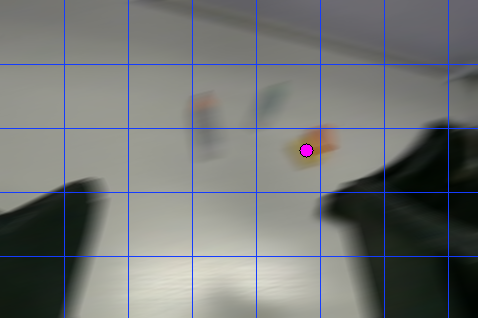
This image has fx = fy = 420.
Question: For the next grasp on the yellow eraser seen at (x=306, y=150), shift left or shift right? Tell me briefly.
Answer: Right, as far as I can tell.

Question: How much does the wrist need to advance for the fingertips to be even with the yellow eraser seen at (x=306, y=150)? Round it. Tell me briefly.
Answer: Something like 27 centimetres.

